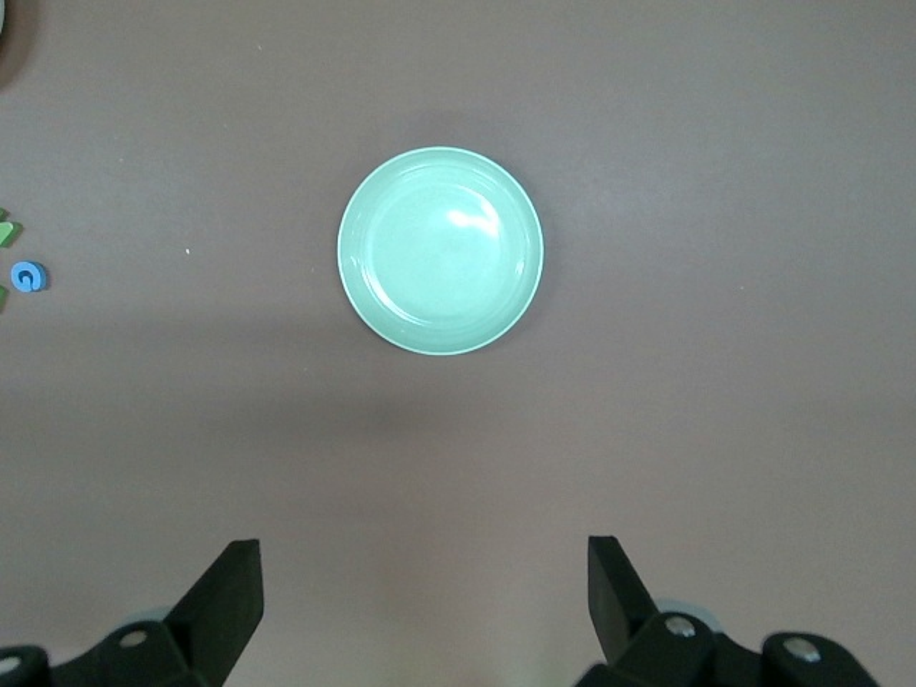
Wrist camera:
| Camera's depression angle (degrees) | 80 degrees |
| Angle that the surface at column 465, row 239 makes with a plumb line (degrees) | 89 degrees |
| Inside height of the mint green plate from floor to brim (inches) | 0.7 inches |
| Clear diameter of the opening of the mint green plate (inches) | 7.2 inches |
